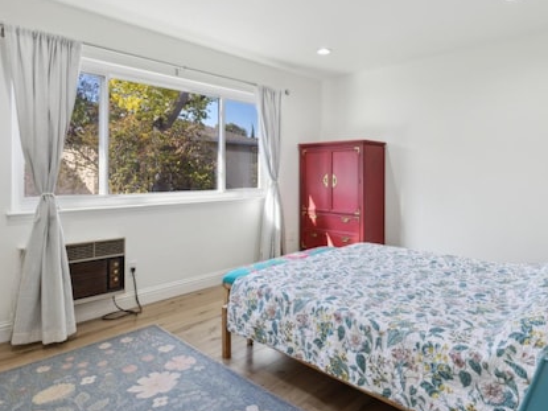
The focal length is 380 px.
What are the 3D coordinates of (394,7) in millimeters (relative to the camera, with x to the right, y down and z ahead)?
(950, -1563, 2813)

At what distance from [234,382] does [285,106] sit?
3.30m

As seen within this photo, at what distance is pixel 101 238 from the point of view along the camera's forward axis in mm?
3392

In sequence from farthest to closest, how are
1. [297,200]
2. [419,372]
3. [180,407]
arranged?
[297,200] > [180,407] > [419,372]

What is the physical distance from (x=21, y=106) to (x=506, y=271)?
3.52 m

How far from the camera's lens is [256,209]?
14.8ft

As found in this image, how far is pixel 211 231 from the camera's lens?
411cm

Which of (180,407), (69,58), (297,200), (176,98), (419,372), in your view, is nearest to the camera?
(419,372)

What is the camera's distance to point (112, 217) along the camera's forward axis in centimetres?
346

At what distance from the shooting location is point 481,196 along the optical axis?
12.0 feet

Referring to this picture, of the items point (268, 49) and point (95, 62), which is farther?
point (268, 49)

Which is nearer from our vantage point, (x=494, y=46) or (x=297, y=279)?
(x=297, y=279)

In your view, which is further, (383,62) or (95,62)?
(383,62)

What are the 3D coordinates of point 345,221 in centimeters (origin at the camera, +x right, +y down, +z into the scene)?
(84, 17, 434)

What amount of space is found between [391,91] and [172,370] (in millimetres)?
3637

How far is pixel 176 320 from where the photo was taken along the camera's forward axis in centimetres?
328

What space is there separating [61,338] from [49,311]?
8.3 inches

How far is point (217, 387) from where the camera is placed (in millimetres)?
2267

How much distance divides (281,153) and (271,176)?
39 cm

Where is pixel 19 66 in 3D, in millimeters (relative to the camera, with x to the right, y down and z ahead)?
(-1759, -980, 2825)

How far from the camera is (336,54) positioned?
4.05 m

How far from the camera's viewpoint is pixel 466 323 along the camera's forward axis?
1656 millimetres

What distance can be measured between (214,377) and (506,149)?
3226mm
